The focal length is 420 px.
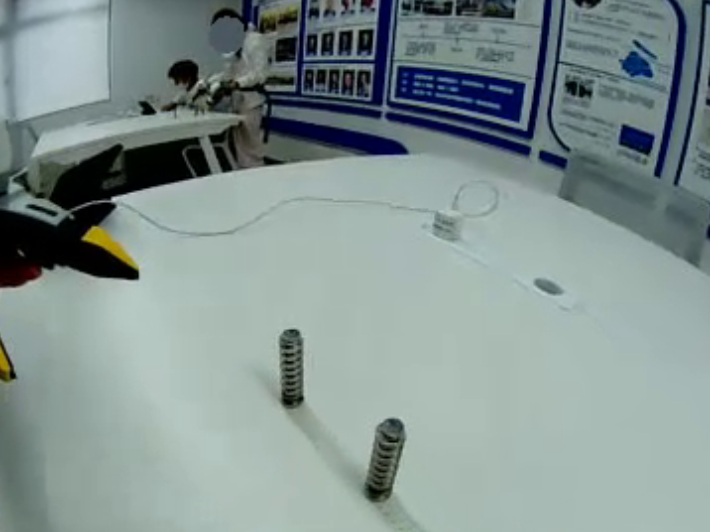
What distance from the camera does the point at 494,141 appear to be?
7.746ft

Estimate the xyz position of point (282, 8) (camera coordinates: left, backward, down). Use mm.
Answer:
(682, -3658, -2667)

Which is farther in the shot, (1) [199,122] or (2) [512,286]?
(1) [199,122]

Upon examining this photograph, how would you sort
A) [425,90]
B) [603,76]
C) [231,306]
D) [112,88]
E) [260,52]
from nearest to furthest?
[231,306] < [603,76] < [260,52] < [425,90] < [112,88]

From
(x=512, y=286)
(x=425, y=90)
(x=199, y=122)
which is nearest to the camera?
(x=512, y=286)

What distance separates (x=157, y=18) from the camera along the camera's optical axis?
12.187 feet

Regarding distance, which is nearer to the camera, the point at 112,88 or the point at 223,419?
the point at 223,419

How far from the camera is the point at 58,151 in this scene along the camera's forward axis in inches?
65.33

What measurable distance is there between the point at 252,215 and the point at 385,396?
1.367ft

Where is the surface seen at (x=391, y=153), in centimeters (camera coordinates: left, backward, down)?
(-27.4, -307.6, -85.0)

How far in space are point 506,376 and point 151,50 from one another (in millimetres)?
4925

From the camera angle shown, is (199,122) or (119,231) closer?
(119,231)

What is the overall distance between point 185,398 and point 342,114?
11.191ft

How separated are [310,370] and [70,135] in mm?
2722

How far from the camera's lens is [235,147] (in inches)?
103.87

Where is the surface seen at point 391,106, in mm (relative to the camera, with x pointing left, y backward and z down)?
(-272, -2949, -1194)

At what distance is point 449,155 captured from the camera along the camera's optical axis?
8.756 ft

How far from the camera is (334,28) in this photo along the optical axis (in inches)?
125.36

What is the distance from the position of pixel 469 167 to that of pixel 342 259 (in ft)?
2.618

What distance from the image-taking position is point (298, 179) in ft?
2.747

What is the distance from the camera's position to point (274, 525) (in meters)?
0.190

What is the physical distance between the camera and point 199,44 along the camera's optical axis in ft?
13.562

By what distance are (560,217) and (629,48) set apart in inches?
60.29
